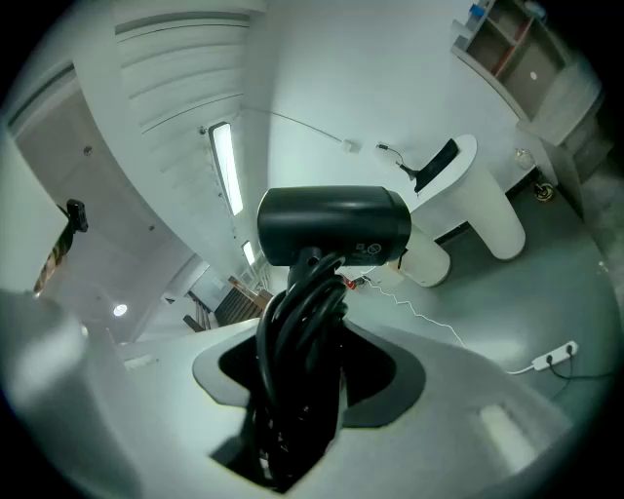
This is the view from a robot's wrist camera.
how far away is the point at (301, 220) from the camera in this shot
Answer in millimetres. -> 112 mm
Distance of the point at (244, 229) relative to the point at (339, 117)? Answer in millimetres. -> 2347 mm
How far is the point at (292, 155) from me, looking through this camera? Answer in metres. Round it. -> 1.49 m
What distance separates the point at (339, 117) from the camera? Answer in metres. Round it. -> 0.94 m
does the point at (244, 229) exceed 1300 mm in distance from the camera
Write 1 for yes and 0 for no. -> 1
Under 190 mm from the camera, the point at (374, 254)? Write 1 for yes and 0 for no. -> 1
